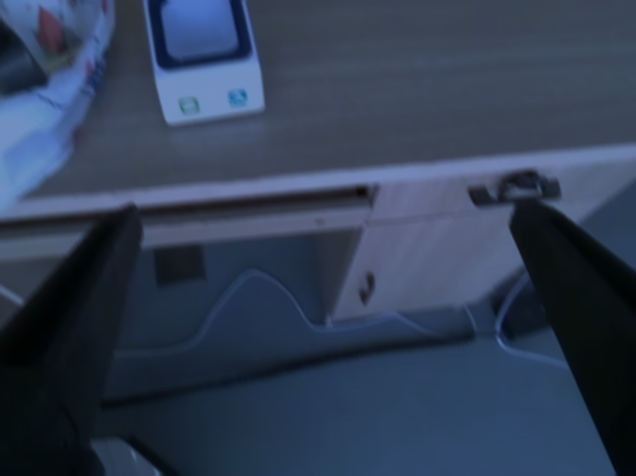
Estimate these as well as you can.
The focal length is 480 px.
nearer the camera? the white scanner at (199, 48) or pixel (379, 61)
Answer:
white scanner at (199, 48)
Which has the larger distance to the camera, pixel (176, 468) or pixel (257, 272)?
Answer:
pixel (257, 272)
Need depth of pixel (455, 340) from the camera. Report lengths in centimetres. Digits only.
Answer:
116
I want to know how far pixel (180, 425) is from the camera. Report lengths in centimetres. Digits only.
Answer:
101
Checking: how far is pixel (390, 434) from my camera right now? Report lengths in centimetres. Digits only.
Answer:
105
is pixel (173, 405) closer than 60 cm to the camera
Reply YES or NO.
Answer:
NO
